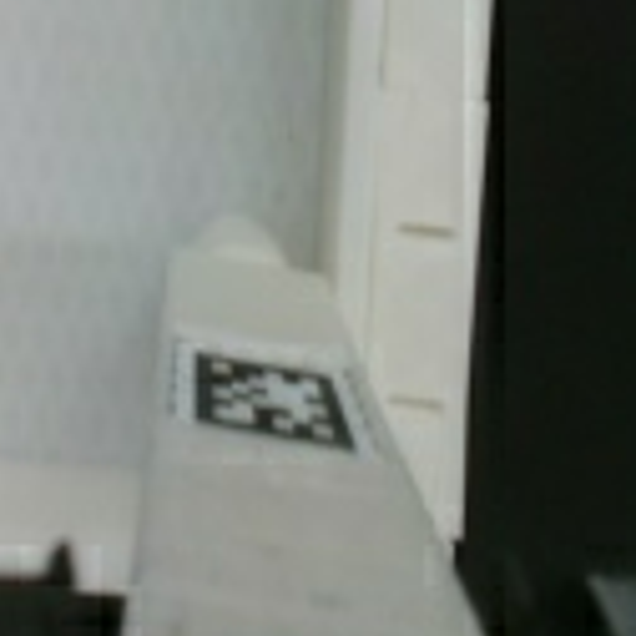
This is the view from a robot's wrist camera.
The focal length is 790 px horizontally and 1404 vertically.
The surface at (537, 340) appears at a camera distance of twenty centimetres.
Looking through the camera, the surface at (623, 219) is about twenty centimetres away.
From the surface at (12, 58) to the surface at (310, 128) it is seven centimetres.
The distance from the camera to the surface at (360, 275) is sixteen centimetres.
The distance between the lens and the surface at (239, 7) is eighteen centimetres.
